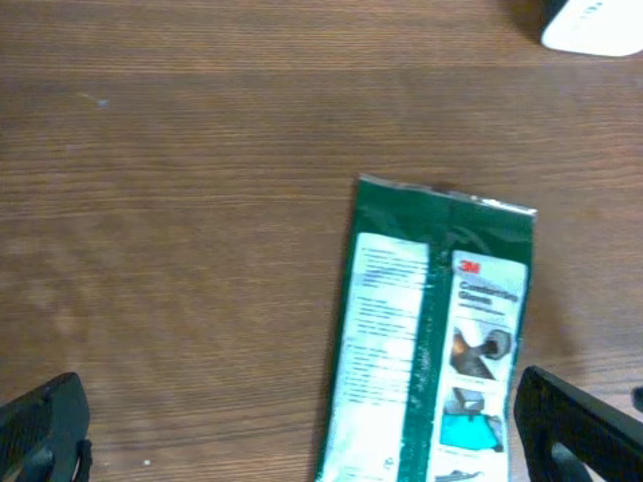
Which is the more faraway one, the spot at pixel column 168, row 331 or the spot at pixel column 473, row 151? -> The spot at pixel column 473, row 151
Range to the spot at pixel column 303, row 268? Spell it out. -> Thirty-two centimetres
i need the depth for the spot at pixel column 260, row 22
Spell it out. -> Thirty-four centimetres
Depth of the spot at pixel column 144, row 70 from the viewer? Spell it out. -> Thirty-two centimetres
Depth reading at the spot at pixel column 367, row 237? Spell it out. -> Thirty-two centimetres
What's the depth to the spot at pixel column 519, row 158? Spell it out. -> Thirty-six centimetres
